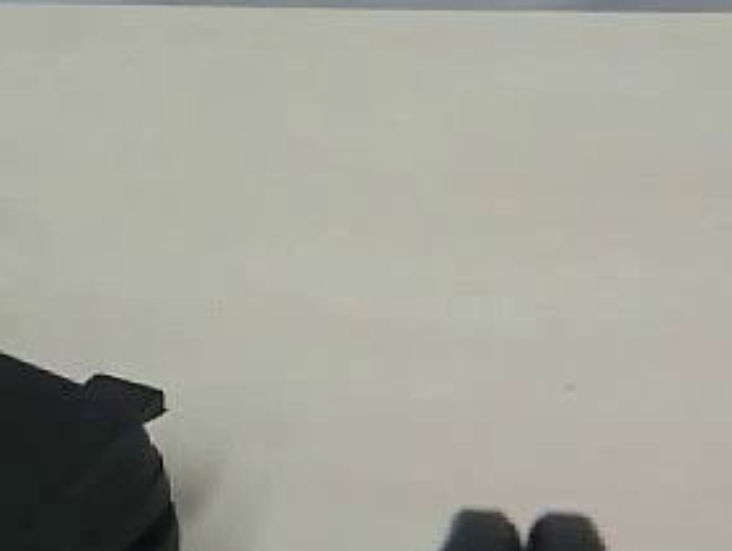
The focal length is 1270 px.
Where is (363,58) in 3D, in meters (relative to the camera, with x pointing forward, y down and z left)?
(0.620, -0.105, 0.001)

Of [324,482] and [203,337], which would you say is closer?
[324,482]

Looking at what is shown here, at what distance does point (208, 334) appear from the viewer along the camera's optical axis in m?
0.446

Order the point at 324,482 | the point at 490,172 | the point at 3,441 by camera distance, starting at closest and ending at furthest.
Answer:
the point at 3,441, the point at 324,482, the point at 490,172

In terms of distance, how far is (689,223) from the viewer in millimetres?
476

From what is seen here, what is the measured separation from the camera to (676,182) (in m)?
0.501

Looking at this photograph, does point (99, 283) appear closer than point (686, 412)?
No

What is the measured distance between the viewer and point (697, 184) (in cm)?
49.8

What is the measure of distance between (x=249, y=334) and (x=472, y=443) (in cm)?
9.7

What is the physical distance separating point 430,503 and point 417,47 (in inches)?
12.36

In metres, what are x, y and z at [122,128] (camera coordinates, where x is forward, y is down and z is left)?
(0.581, -0.065, 0.107)

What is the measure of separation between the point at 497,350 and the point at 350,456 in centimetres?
6.7

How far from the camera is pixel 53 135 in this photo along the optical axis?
0.582m

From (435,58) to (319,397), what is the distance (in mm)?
252

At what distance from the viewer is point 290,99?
59.0 cm

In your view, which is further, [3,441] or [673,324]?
[673,324]

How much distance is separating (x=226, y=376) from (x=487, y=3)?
0.679 m

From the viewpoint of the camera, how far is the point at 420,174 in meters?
0.524

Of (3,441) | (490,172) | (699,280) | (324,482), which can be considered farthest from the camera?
(490,172)

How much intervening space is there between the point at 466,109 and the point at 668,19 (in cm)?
13.2

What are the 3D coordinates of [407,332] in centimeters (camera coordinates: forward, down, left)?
(43.6, 1.9, -1.4)

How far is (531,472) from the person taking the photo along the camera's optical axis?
374mm

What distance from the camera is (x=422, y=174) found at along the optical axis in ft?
1.719
